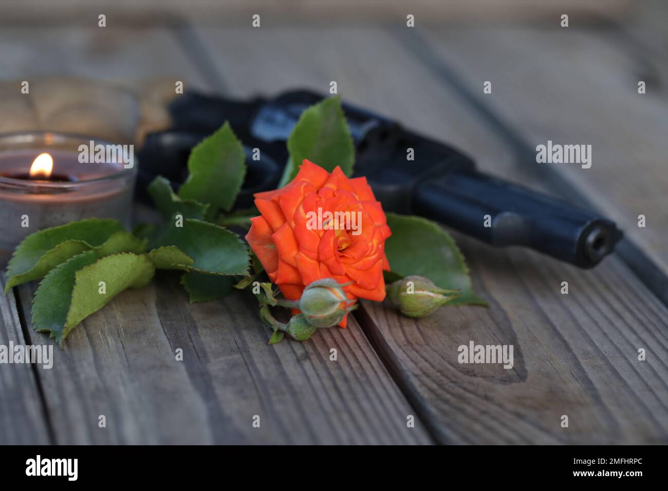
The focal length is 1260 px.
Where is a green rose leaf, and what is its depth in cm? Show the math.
Position in the image: (67, 246)
Edges: (7, 266), (129, 233)
Size in pixels = √((129 - 7)² + (266 - 233)²) = 126 px
Physical size ≈ 5.4 cm
Distance from the camera = focal length · physical size / size in pixels = 1260 · 5.4 / 126 = 54.0 cm
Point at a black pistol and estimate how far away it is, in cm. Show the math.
Position in the image: (388, 173)
Edges: (174, 117), (618, 237)
Size in pixels = √((618 - 174)² + (237 - 117)²) = 460 px
Physical size ≈ 22.8 cm
Distance from the camera = focal length · physical size / size in pixels = 1260 · 22.8 / 460 = 62.5 cm
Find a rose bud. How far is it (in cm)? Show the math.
Position in the image: (419, 296)
Edges: (387, 294), (461, 294)
Size in pixels = 461 - 387 = 74 px
Physical size ≈ 3.2 cm
Distance from the camera = focal length · physical size / size in pixels = 1260 · 3.2 / 74 = 54.5 cm
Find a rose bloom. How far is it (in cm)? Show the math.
Position in the image: (325, 242)
Edges: (255, 202), (389, 267)
Size in pixels = √((389 - 255)² + (267 - 202)²) = 149 px
Physical size ≈ 6.1 cm
Distance from the camera = focal length · physical size / size in pixels = 1260 · 6.1 / 149 = 51.6 cm
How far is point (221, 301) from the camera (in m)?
0.559
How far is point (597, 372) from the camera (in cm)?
53.0
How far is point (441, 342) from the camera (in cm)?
54.2
